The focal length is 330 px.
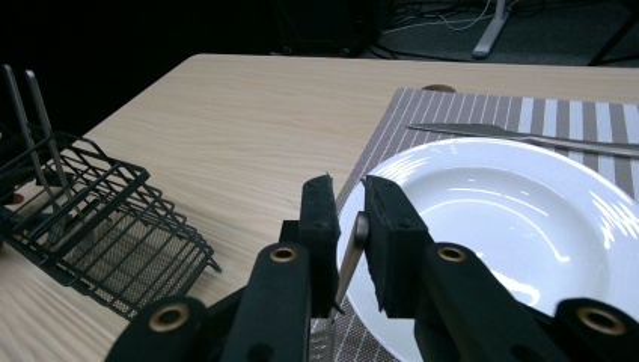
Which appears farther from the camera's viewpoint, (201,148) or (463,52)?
(463,52)

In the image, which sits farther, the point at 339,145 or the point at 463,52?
the point at 463,52

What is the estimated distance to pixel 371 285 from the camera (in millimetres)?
234

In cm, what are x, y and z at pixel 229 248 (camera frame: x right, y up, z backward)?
(-8.9, -6.8, -32.8)

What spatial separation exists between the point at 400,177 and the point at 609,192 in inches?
5.99

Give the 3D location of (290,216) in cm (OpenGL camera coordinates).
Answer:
(-3.0, -3.7, -33.8)

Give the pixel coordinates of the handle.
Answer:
(350, 257)

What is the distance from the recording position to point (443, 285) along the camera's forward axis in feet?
0.200

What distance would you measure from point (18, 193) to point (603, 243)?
643 millimetres

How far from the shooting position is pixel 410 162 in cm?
30.4

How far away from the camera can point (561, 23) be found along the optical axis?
163.2 centimetres

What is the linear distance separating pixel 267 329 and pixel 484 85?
450mm

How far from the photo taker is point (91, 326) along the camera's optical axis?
11.82 inches

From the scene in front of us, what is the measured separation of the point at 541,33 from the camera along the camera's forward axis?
1599 mm

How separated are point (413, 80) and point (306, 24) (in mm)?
1490

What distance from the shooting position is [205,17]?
1525 mm

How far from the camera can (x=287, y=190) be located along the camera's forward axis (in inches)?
14.39

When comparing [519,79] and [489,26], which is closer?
[519,79]
